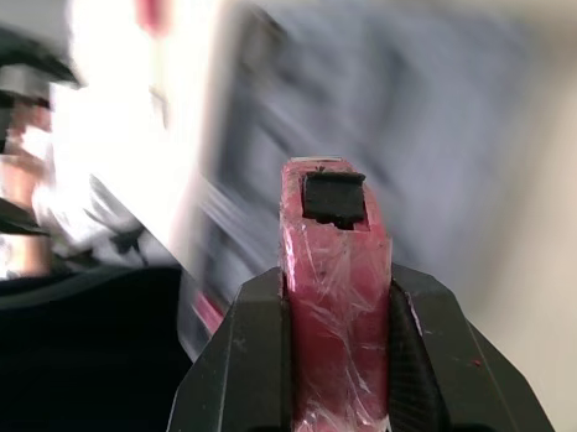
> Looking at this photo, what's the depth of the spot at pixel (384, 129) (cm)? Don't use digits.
Twenty-one centimetres.
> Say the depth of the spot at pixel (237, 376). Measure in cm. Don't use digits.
Six centimetres.
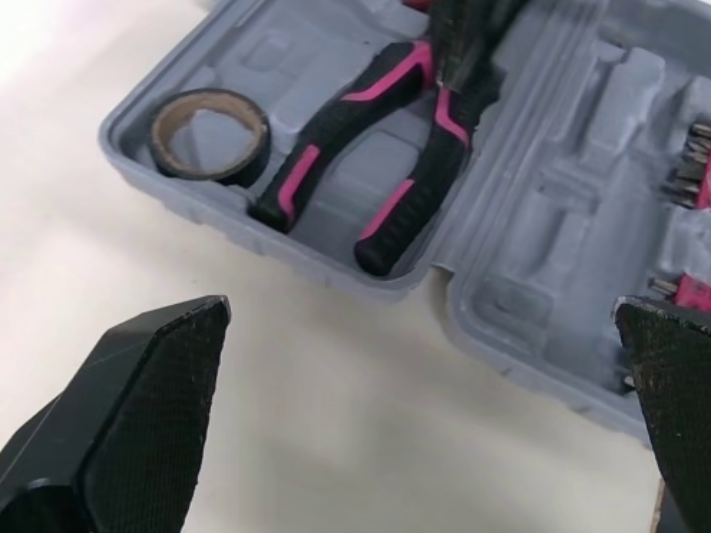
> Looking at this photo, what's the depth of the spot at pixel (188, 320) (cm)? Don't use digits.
Eight centimetres.
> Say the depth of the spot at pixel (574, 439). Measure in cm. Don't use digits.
Seventeen centimetres.
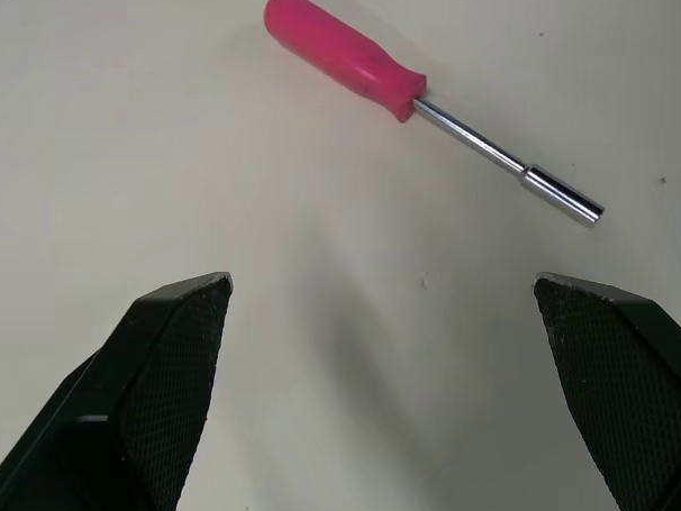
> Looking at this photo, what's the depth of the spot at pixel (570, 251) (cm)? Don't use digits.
Sixteen centimetres.
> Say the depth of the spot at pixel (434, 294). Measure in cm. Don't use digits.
Sixteen centimetres.
